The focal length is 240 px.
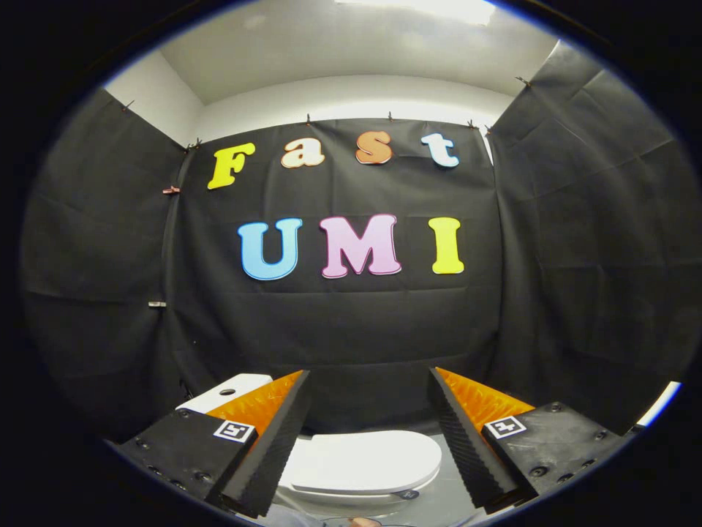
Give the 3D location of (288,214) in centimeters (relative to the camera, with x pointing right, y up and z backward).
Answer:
(-32.3, 29.1, -118.2)

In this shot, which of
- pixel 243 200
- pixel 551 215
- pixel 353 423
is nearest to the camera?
pixel 551 215

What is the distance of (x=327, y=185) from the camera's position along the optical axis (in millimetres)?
1241

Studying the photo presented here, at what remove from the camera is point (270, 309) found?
3.438ft

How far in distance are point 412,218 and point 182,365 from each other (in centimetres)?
159.0

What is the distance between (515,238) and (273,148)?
1.58 meters

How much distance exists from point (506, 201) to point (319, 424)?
1759 mm

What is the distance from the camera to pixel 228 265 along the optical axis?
1.10 m

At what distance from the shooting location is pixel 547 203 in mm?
822

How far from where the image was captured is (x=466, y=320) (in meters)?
1.02

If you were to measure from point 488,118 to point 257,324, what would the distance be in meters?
2.48

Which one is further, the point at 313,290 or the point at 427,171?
the point at 427,171

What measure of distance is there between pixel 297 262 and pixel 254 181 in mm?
669

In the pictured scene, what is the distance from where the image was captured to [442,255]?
1.10 m

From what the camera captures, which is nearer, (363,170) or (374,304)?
(374,304)

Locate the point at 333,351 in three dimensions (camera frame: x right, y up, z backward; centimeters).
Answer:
(-8.7, -45.2, -101.0)

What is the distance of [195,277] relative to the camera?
1.10 metres

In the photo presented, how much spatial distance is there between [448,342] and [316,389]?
67.9 centimetres

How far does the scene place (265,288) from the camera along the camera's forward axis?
1068 mm

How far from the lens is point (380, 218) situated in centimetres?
116.6

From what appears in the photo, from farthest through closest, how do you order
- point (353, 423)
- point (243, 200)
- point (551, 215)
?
1. point (243, 200)
2. point (353, 423)
3. point (551, 215)

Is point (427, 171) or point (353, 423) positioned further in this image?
point (427, 171)

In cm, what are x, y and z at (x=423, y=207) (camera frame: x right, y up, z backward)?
(37.8, 34.2, -119.4)
